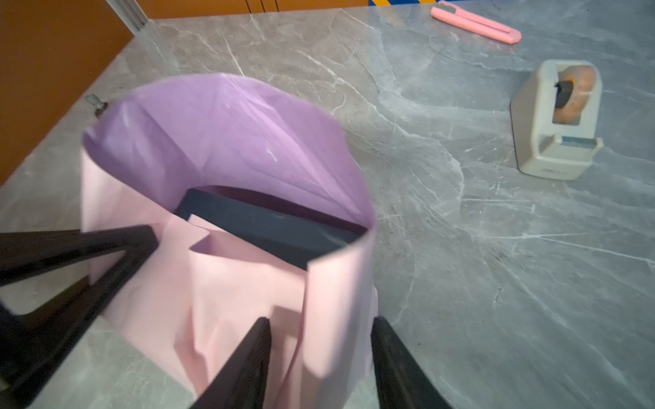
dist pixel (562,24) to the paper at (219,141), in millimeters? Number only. 508
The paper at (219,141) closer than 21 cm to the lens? yes
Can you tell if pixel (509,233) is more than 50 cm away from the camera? no
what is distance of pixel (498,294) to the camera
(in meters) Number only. 0.208
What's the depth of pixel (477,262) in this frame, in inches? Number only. 8.7
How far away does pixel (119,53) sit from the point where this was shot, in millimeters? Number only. 550
